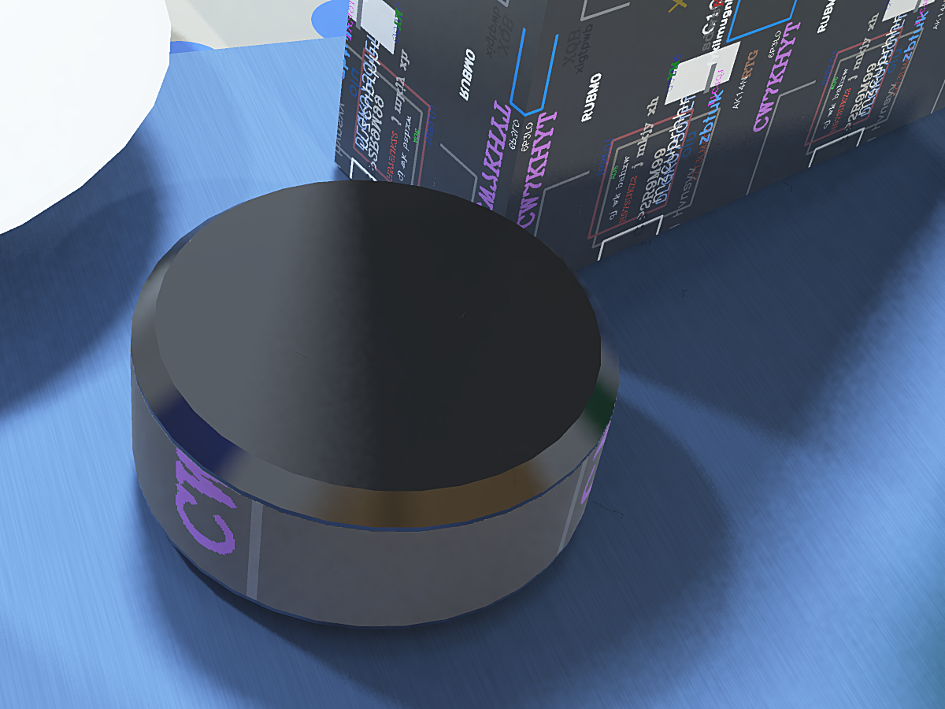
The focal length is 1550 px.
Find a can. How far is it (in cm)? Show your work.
Location: (368, 402)
Opposite edges: (131, 404), (614, 404)
Size in pixels = 614 - 131 = 483 px
True size ≈ 8.1 cm
Distance = focal length * true size / size in pixels = 1550 * 8.1 / 483 = 26.0 cm
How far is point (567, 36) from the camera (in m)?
0.283
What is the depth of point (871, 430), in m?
0.316
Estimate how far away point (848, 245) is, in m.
0.359
